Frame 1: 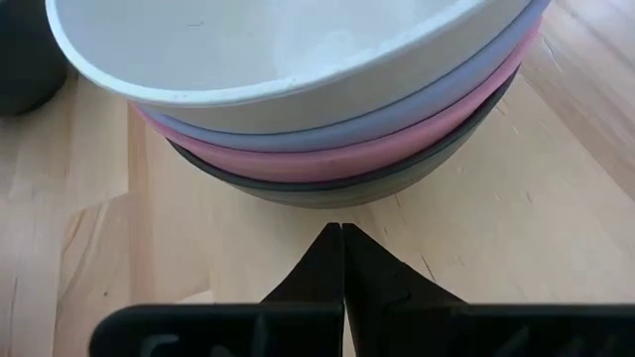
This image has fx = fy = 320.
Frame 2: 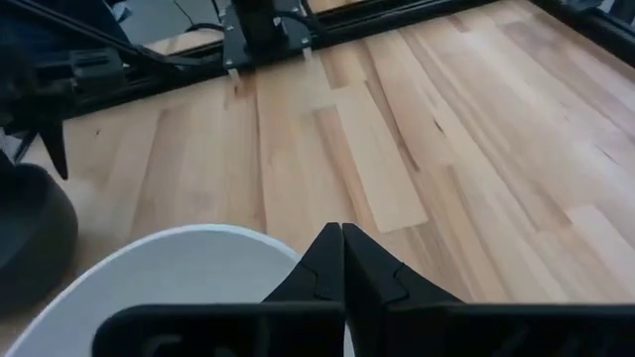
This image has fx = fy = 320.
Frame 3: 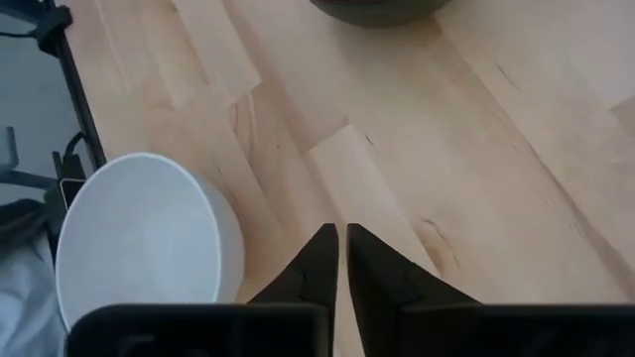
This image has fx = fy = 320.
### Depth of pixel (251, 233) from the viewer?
Roughly 0.268 metres

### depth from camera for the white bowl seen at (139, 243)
Roughly 0.275 metres

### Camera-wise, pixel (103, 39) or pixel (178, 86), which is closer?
Pixel (178, 86)

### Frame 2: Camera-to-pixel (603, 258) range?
Roughly 0.216 metres

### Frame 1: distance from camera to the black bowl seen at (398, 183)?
Roughly 0.109 metres

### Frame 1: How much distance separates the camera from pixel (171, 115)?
Roughly 0.078 metres

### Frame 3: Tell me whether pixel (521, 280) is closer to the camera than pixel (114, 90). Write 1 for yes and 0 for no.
1

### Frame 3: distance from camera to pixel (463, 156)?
Roughly 0.218 metres

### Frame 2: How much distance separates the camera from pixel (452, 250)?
Roughly 0.240 metres

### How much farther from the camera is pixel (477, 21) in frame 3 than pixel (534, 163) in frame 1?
0.064 metres

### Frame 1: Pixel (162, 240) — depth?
Roughly 0.183 metres

